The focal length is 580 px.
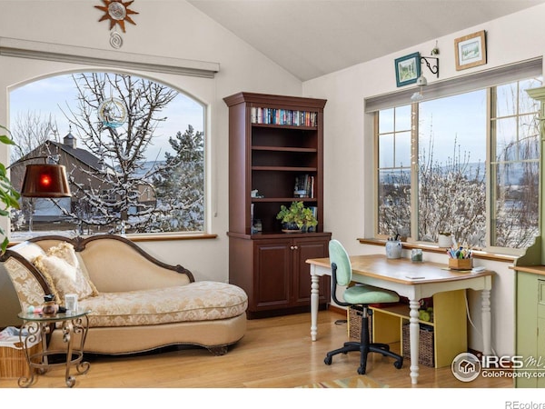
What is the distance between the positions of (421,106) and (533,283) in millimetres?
2173

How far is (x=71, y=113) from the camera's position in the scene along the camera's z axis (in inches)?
217

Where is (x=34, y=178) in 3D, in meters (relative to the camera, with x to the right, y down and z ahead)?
(-1.59, -0.17, 3.86)

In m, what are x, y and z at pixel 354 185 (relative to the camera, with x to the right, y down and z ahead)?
(0.83, -0.19, 5.84)

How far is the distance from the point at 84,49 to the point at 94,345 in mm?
2731

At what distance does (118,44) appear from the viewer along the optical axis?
555cm

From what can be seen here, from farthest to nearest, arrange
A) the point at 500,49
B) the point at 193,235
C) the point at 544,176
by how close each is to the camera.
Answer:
the point at 193,235
the point at 500,49
the point at 544,176

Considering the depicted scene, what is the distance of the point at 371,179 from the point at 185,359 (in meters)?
2.52

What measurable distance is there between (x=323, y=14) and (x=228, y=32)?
54.0 inches

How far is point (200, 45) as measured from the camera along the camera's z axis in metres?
5.98

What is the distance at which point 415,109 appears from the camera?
17.1ft

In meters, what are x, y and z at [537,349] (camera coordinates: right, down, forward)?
(1.58, 0.86, 3.45)

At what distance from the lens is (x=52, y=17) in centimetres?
525

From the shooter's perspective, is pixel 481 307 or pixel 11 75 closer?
pixel 481 307

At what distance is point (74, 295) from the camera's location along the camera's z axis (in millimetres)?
4020

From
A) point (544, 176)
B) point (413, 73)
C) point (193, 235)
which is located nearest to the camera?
point (544, 176)

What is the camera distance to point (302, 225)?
6137 mm

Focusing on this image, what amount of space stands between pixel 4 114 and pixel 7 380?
7.73 ft

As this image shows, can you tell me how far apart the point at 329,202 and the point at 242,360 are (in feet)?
7.70

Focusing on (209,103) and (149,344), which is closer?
(149,344)

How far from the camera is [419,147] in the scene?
5.21 meters

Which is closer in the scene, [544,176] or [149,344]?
[544,176]

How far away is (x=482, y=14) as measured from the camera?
4273 mm
